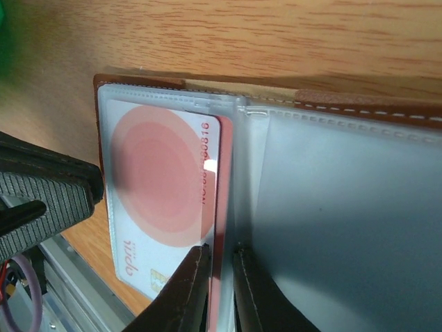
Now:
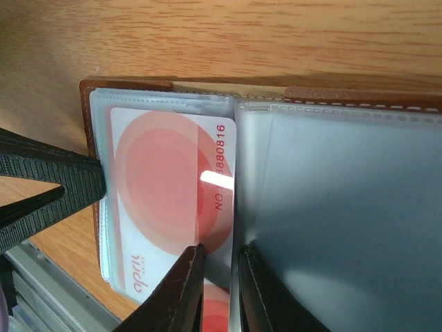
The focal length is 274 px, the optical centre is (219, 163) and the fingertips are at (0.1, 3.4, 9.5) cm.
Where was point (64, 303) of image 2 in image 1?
[91, 299]
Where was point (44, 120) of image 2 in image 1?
[81, 118]
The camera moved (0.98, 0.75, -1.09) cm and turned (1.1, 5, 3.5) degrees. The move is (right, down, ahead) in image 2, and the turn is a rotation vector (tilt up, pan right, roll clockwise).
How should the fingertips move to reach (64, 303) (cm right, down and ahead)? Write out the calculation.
In image 1: (91, 299)
Lens distortion: small
Corrected for the turn = (91, 299) rotated by (-1.1, -5, -3.5) degrees = (68, 321)
Disparity in y = 321 - 303 = 18 px
Pixels from centre = 321 - 163 = 158 px
Depth = (focal length * move down - pixels from centre * move ahead) / disparity = (274 * 0.75 - 158 * (-1.09)) / 18 = (205.5 - (-172.22)) / 18 = 377.72 / 18 = 21.0 cm
Right of the camera = (x - centre x) * depth / focal length = (64 - 219) * 21.0 / 274 = -11.9 cm
Down from the camera = (y - centre y) * depth / focal length = (303 - 163) * 21.0 / 274 = 10.7 cm
From the fingertips = (right, down, depth) - fingertips = (-11.9, 10.7, 21.0) - (0.1, 3.4, 9.5) = (-12.0, 7.3, 11.5) cm
If I closed now, would that point be between the fingertips? no
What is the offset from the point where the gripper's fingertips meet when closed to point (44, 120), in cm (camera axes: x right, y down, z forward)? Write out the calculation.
In image 1: (81, 118)
Lens distortion: small
Corrected for the turn = (81, 118) rotated by (-1.1, -5, -3.5) degrees = (48, 131)
Disparity in y = 131 - 120 = 11 px
Pixels from centre = 131 - 163 = -32 px
Depth = (focal length * move down - pixels from centre * move ahead) / disparity = (274 * 0.75 - (-32) * (-1.09)) / 11 = (205.5 - 34.88) / 11 = 170.62 / 11 = 15.5 cm
Right of the camera ~ -10.1 cm
Down from the camera ~ -2.5 cm
From the fingertips = (right, down, depth) - fingertips = (-10.1, -2.5, 15.5) - (0.1, 3.4, 9.5) = (-10.2, -5.9, 6.0) cm
If I closed now, would that point be between the fingertips? no
